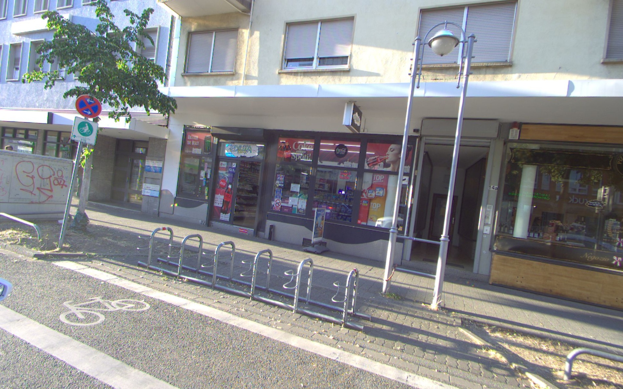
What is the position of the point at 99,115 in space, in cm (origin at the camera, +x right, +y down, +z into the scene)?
(-408, -161, 612)

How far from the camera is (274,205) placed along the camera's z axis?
32.3 feet

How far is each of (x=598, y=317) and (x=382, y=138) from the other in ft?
18.5

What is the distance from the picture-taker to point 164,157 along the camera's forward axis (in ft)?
38.0

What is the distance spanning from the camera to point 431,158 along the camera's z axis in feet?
36.3

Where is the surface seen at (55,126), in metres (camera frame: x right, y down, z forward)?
(-9.63, -2.78, 12.00)

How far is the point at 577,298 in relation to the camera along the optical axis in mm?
6767

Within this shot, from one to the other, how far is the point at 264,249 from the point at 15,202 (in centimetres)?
617

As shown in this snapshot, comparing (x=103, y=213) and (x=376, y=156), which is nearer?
(x=376, y=156)

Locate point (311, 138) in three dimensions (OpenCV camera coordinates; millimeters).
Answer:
(-45, -1820, 9385)

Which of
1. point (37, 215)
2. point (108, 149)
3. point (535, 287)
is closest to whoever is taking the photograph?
point (535, 287)

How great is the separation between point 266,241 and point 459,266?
5.26 m

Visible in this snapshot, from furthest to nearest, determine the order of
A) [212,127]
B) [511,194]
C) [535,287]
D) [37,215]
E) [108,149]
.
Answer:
1. [108,149]
2. [511,194]
3. [212,127]
4. [37,215]
5. [535,287]

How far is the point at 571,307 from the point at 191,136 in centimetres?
1133

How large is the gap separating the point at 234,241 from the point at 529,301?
23.1ft

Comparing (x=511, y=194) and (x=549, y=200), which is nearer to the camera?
(x=511, y=194)

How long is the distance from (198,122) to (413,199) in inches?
299

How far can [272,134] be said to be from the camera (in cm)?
985

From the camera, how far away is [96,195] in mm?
13458

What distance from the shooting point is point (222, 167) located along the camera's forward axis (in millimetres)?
10672

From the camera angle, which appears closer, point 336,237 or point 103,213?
point 336,237

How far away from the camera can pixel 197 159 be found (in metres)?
11.1

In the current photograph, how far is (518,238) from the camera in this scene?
734cm
